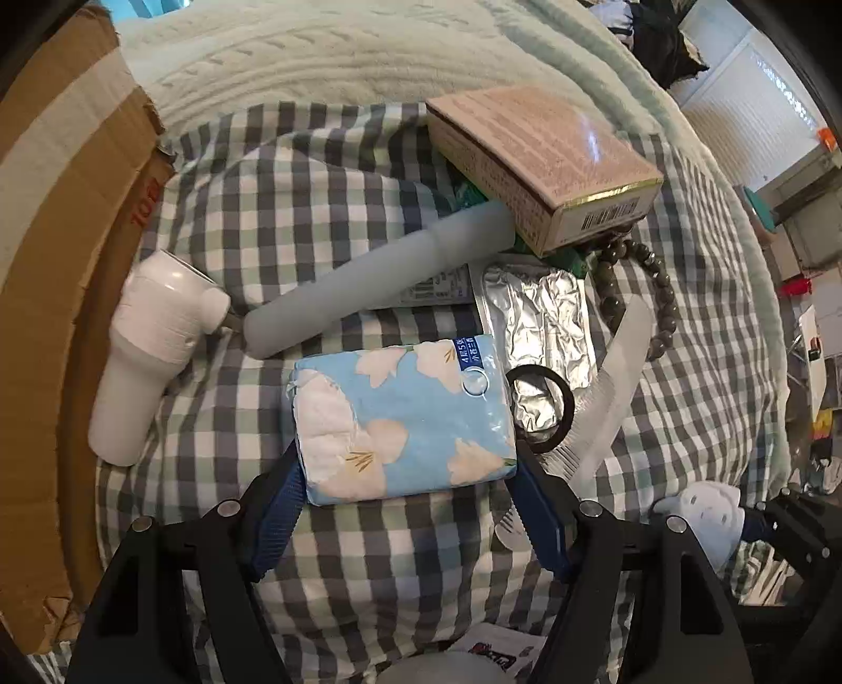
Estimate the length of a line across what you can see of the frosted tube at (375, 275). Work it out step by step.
True size ≈ 2.0 cm
Edges: (365, 253), (386, 298)
Size in the image = √((386 - 365)² + (298 - 253)²) = 50 px
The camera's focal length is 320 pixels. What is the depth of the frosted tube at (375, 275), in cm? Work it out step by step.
Distance from the camera = focal length × true size / size in the image = 320 × 2.0 / 50 = 12.8 cm
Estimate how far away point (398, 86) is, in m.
0.14
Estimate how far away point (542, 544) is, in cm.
7.2
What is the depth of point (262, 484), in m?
0.08
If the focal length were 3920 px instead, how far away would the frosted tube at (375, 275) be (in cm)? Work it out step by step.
Distance from the camera = focal length × true size / size in the image = 3920 × 2.0 / 50 = 156.8 cm
